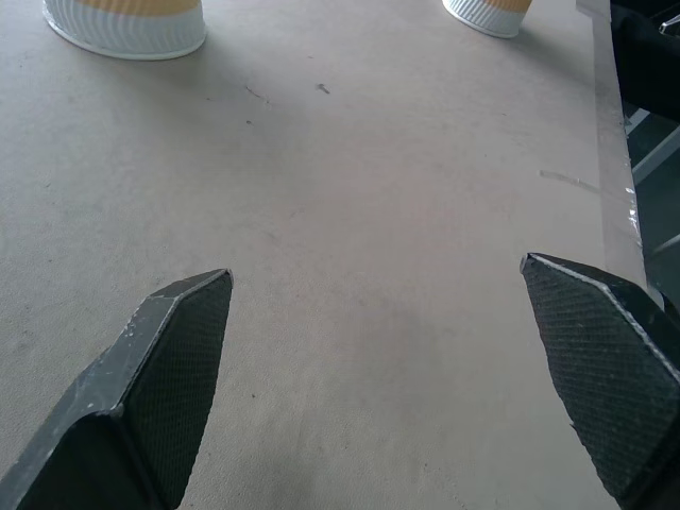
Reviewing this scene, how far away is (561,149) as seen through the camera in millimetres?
254

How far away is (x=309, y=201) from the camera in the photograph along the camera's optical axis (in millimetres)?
167

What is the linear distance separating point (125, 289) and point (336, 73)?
0.165 meters

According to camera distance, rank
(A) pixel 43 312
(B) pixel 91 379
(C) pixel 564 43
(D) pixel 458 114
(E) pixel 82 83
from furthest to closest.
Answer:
(C) pixel 564 43 > (D) pixel 458 114 > (E) pixel 82 83 > (A) pixel 43 312 > (B) pixel 91 379

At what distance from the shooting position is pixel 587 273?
0.081 meters

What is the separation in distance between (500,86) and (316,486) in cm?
27.4

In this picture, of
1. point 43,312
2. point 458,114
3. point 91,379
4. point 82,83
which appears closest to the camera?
point 91,379

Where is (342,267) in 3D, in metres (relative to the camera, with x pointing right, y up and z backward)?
(0.000, -0.004, -0.153)

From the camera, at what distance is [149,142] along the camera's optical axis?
0.160 m

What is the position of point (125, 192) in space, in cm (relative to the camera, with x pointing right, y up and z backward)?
(-7.5, 2.2, -14.4)

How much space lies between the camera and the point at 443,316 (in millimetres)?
153

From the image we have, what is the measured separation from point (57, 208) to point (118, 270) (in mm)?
31

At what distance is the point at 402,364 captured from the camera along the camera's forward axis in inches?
5.34

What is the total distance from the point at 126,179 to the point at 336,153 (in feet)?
0.284

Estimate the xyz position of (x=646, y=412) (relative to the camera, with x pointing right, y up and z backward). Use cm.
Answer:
(4.5, -2.3, -6.1)

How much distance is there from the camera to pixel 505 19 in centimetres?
32.7

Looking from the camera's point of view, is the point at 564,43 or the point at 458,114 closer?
the point at 458,114

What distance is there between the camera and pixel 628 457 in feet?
0.208

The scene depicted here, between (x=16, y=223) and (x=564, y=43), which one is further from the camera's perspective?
(x=564, y=43)

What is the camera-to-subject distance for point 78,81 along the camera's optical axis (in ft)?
0.565

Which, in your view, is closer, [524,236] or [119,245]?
[119,245]

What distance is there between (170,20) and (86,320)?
0.140 m

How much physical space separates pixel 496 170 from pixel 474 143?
21 millimetres
